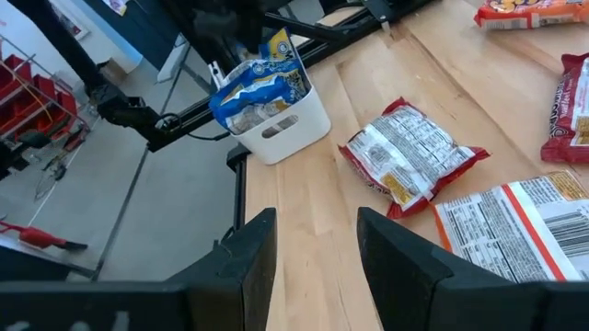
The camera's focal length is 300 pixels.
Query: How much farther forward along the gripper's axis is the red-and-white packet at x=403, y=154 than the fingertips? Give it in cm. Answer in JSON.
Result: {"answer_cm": 19.8}
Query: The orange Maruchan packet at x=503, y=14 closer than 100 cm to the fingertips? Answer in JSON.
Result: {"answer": true}
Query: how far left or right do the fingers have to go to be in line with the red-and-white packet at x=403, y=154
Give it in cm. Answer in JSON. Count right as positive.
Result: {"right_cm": 10.5}
